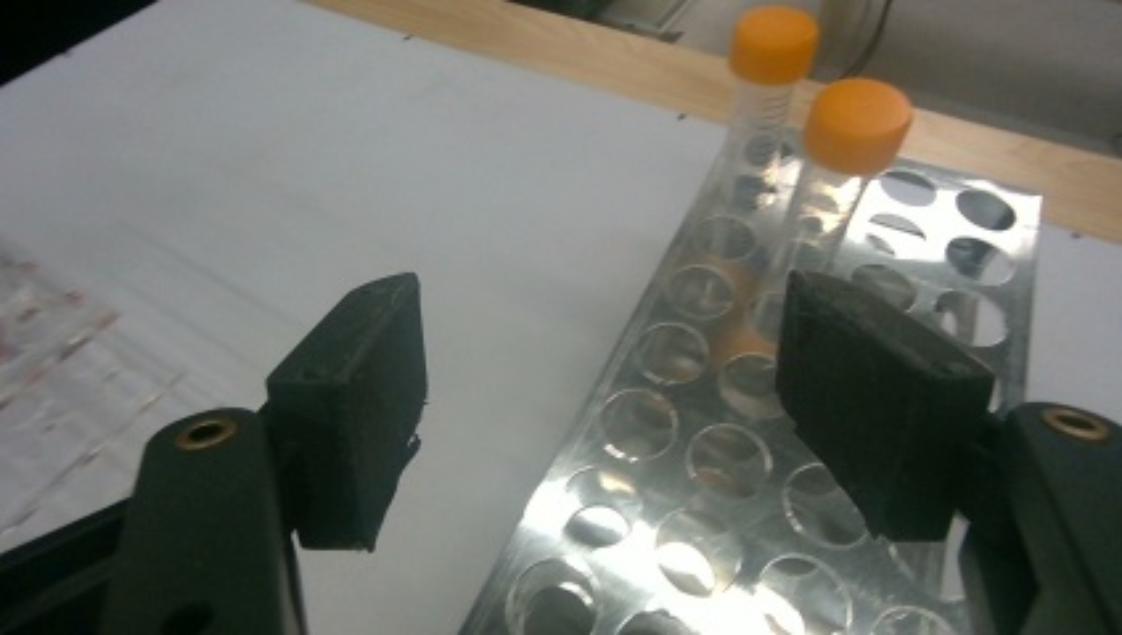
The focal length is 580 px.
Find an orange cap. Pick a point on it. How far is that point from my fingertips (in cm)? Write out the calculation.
Where the fingertips would meet: pixel (605, 350), depth ~ 11.2 cm
Orange cap: pixel (858, 123), depth ~ 12.2 cm
Ahead = object depth - fingertip depth = 12.2 - 11.2 = 1.0 cm
Right of the fingertips ~ 5.5 cm
Down from the fingertips ~ -4.8 cm
Distance = sqrt(ahead**2 + right**2 + down**2) = sqrt(1.0**2 + 5.5**2 + (-4.8)**2) = 7.4 cm
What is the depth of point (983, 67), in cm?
155.6
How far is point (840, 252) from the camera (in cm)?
17.4
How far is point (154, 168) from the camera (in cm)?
32.1
